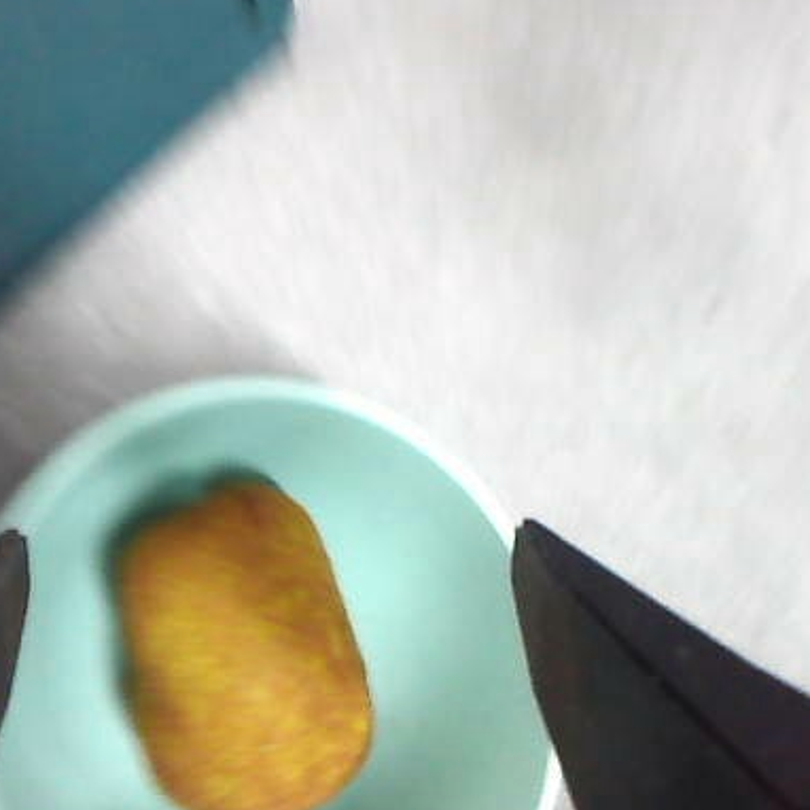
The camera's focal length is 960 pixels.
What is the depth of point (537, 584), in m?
0.110
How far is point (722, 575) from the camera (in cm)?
26.9
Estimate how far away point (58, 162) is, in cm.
27.4
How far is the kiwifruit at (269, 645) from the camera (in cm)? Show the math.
Physical span ≈ 5.1 cm
Opposite edges: (126, 693), (349, 619)
Span in pixels = √((349 − 126)² + (693 − 619)²) = 235 px
Distance = focal length × physical span ÷ span in pixels = 960 × 5.1 ÷ 235 = 20.8 cm
